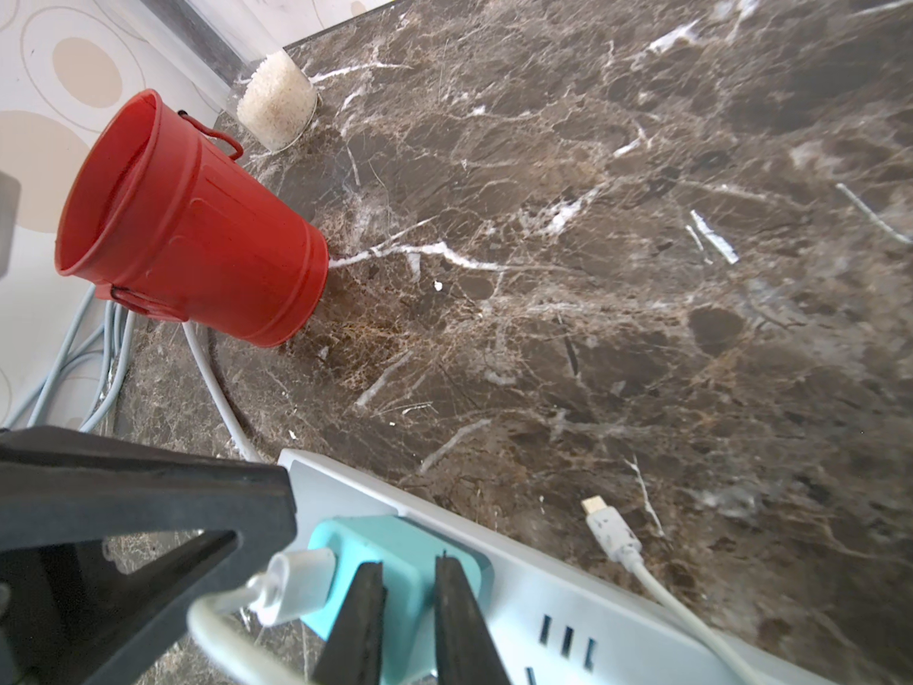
State the gripper-frame displacement from the fingertips to the white power strip. No need to be exact.
right 5 cm / down 3 cm / forward 0 cm
Camera view: the bucket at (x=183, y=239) left or right of the gripper?
left
Hey, is the teal charger within 3 cm of your fingertips right now?
yes
